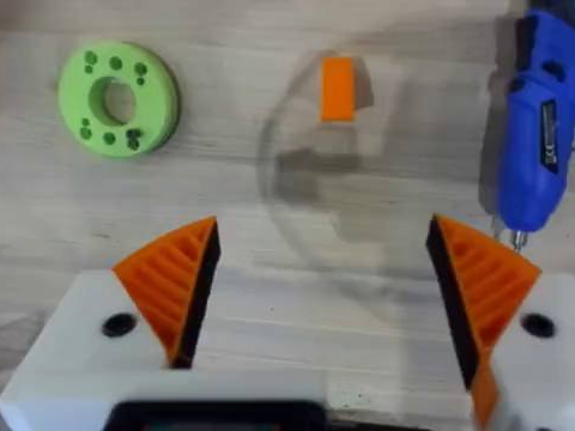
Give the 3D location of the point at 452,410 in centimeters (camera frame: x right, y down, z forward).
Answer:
(15.6, 18.5, 40.8)

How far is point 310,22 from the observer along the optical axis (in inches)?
12.98

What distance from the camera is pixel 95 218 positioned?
39.7 centimetres

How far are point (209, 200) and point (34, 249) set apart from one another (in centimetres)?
17.2

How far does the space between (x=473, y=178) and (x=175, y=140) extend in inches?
9.66

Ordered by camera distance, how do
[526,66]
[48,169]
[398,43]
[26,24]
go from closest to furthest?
[526,66] < [398,43] < [26,24] < [48,169]

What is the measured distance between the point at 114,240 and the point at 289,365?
0.20 m

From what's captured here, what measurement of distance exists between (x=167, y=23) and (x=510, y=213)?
0.30 m

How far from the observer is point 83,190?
0.39 meters

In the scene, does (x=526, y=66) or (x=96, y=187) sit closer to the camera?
(x=526, y=66)

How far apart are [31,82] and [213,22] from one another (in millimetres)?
160

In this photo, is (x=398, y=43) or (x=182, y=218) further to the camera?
(x=182, y=218)

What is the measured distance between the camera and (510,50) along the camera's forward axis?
12.42 inches

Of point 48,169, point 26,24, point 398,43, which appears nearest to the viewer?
point 398,43

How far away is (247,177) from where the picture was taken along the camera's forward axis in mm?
369

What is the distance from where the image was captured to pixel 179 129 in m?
0.36

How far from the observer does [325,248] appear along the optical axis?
0.38 meters

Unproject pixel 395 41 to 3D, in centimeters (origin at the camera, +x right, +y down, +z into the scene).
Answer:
(8.2, -13.2, 32.5)

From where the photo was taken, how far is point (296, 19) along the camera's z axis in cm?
33.1

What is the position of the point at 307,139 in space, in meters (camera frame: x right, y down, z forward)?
(0.016, -0.062, 0.353)

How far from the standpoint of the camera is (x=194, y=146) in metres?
0.37

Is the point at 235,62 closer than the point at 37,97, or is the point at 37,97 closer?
the point at 235,62

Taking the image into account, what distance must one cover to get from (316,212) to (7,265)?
29.0cm
